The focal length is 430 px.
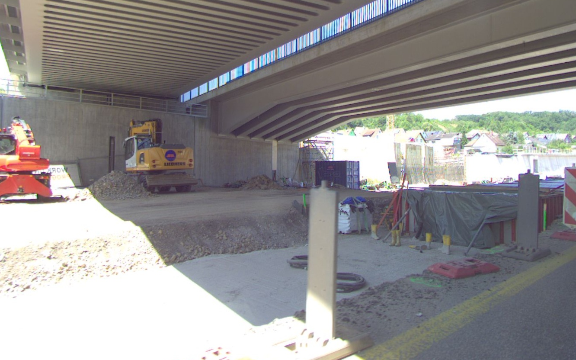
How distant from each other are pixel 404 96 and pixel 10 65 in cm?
2576

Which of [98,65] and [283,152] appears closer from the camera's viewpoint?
[98,65]

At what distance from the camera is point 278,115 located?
1255 inches

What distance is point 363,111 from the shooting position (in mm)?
31430

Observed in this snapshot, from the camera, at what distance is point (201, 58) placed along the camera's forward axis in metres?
22.1

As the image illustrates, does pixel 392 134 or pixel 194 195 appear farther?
pixel 392 134

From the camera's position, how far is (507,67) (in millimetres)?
18167

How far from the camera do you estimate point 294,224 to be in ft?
43.7

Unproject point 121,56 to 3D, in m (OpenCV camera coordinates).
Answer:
(-8.87, -6.33, 21.98)

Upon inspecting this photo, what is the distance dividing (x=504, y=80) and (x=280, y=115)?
1563 centimetres

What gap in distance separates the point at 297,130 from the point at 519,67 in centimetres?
2221

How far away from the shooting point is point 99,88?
103 feet

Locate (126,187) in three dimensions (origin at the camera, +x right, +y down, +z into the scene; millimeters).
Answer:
(-7188, 308, 18811)

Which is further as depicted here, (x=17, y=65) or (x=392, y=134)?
(x=392, y=134)

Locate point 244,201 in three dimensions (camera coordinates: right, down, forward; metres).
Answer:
(-1.85, 0.84, 17.89)

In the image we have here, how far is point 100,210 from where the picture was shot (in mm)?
15191

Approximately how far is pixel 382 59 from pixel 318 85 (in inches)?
198

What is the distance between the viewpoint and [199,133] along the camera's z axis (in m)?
34.5

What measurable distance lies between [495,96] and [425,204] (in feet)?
48.1

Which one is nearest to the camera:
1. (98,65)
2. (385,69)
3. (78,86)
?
(385,69)

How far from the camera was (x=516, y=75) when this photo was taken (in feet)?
63.9

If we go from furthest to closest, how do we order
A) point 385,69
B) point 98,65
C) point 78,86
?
point 78,86 > point 98,65 > point 385,69

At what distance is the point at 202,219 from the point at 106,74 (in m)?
18.5
